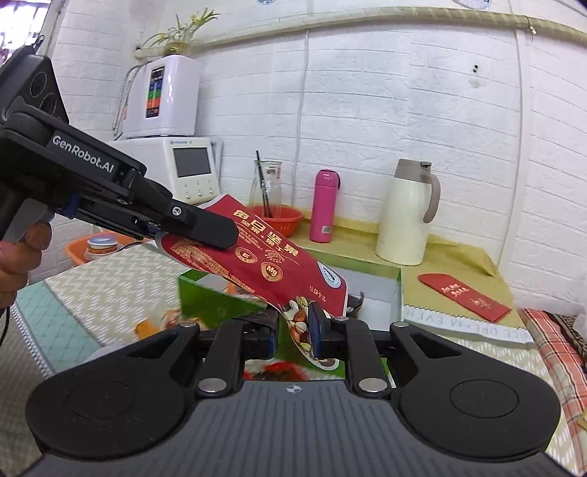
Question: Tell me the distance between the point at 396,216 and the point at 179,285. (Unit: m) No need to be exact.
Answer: 0.51 meters.

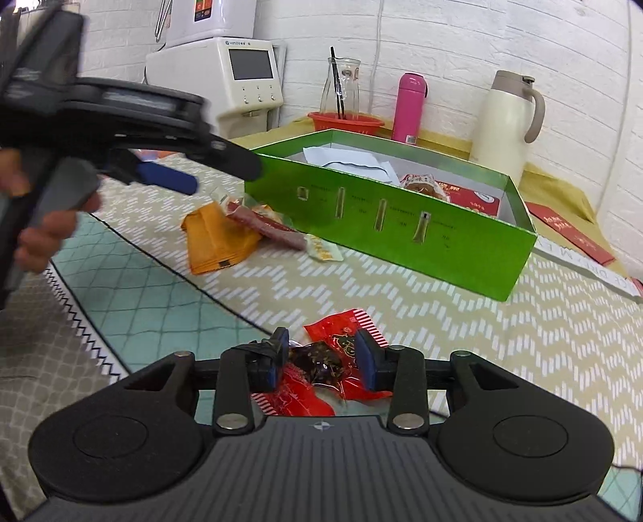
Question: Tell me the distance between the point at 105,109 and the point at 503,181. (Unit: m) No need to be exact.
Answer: 0.43 meters.

